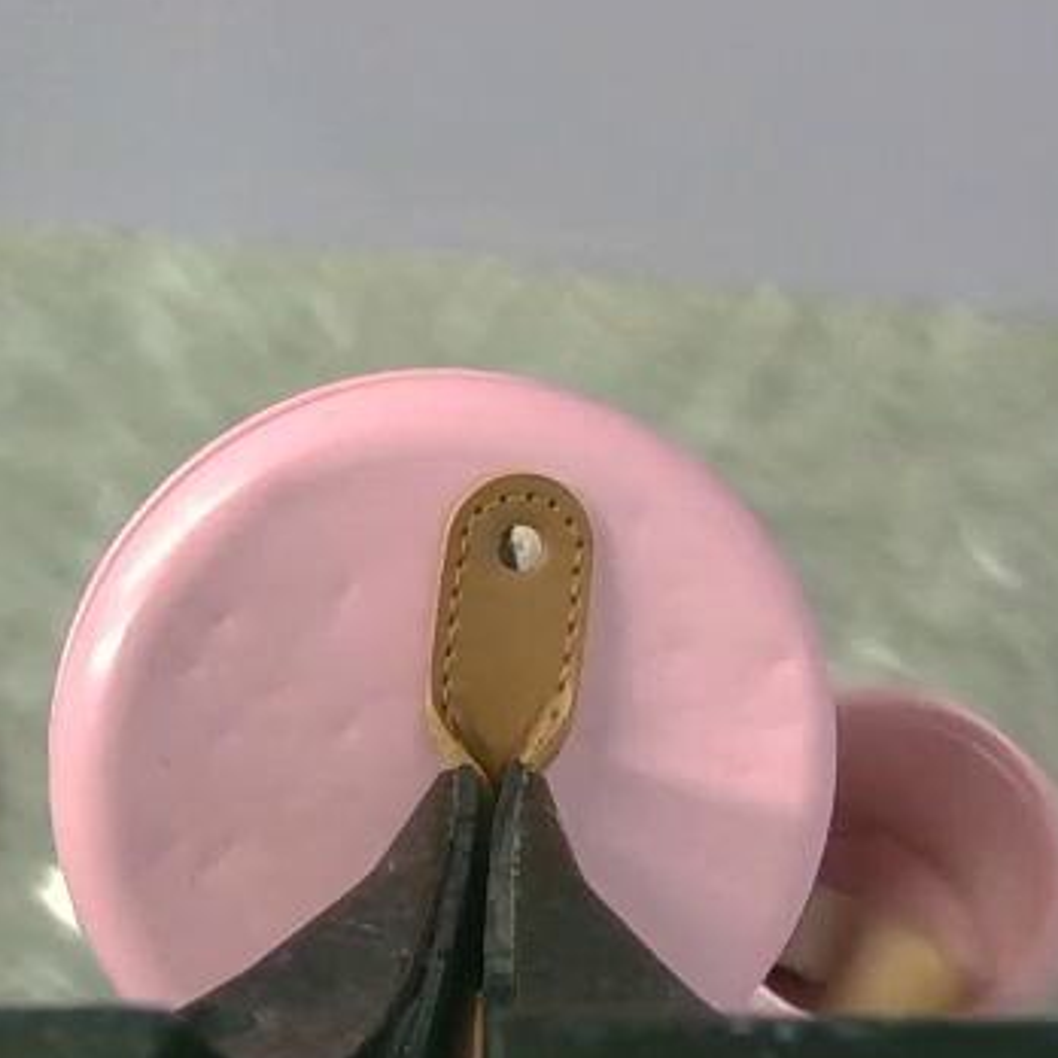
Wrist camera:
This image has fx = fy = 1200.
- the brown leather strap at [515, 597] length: 3.8 centimeters.
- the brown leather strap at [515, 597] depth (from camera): 15.0 centimeters.
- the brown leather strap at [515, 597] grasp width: 1.8 centimeters.
